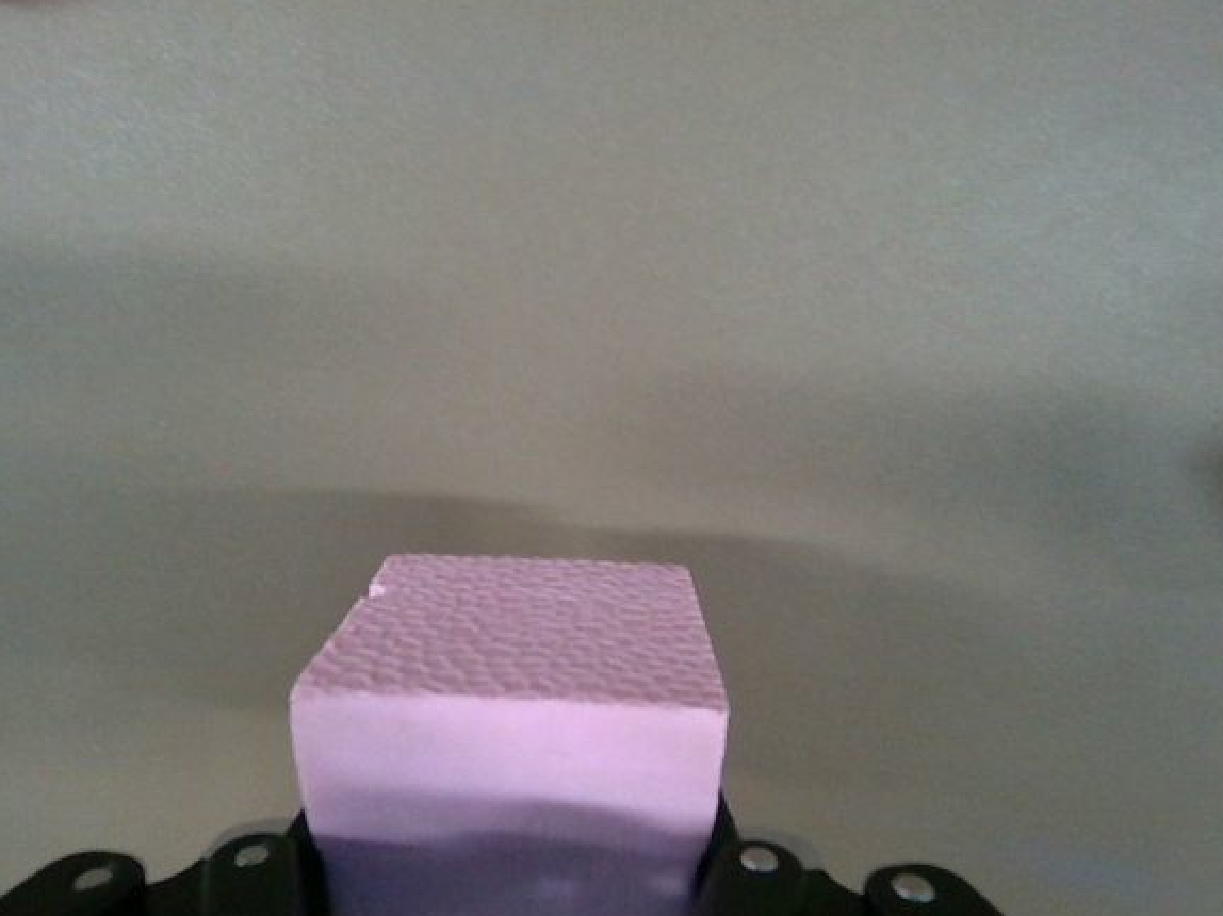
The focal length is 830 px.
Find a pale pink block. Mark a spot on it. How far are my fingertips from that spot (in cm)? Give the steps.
Where the fingertips would meet: at (528, 807), depth: about 16.4 cm
Pale pink block: at (510, 718), depth: about 11.0 cm
Forward = object depth - fingertip depth = 11.0 - 16.4 = -5.4 cm
Right of the fingertips: about 0.1 cm
Down from the fingertips: about -3.2 cm
Straight-line distance = sqrt(forward^2 + right^2 + down^2) = sqrt((-5.4)^2 + 0.1^2 + (-3.2)^2) = 6.3 cm
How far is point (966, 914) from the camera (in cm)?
10.1
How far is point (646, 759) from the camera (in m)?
0.112
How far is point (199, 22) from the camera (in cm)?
19.9
